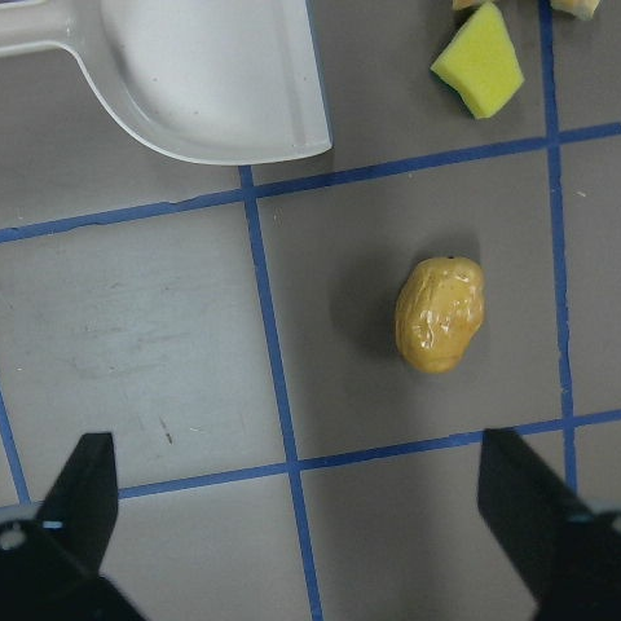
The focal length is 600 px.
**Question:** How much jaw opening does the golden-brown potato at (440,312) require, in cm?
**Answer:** 6.5

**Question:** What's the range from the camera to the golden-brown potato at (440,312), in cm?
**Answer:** 44.2

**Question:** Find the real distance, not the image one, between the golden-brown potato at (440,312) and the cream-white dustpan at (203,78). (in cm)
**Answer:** 24.6

